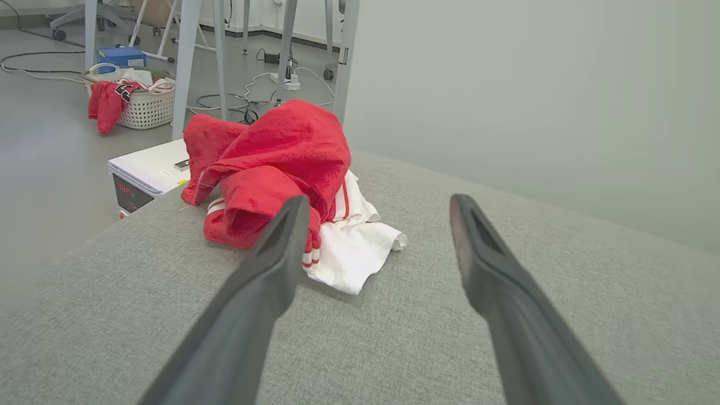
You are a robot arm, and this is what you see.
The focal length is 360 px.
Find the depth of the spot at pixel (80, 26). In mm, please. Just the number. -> 2155
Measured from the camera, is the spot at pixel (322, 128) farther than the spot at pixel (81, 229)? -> No.
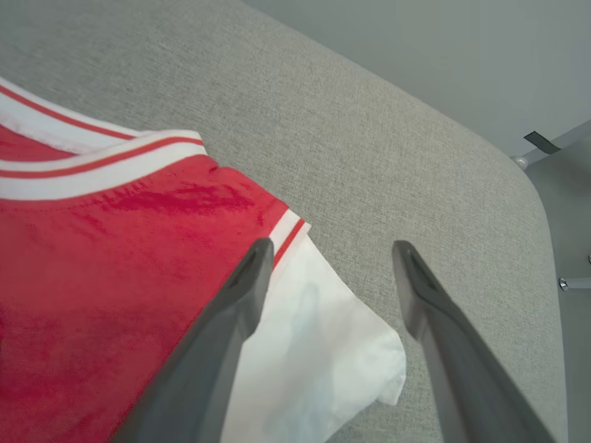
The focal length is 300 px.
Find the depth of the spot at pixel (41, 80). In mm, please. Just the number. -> 159
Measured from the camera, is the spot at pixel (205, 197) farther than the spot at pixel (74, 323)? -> Yes.
